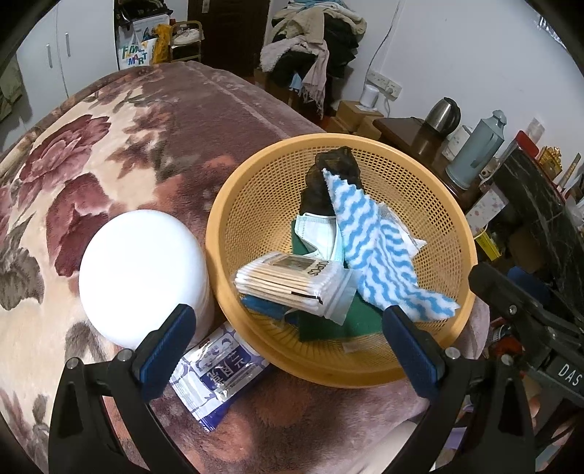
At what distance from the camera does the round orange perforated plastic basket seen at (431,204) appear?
roughly 24.3 centimeters

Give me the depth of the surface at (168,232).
roughly 13.5 centimeters

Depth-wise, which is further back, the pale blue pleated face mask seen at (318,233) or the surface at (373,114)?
the surface at (373,114)

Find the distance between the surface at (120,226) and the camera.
roughly 12.5 centimeters

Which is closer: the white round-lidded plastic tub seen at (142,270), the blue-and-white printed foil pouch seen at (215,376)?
the white round-lidded plastic tub

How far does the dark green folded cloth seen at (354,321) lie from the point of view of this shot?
roughly 20.8 centimeters

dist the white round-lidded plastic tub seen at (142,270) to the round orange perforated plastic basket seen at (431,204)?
roughly 30.5 centimeters

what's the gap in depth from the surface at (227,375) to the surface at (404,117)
roughly 92.8 centimeters

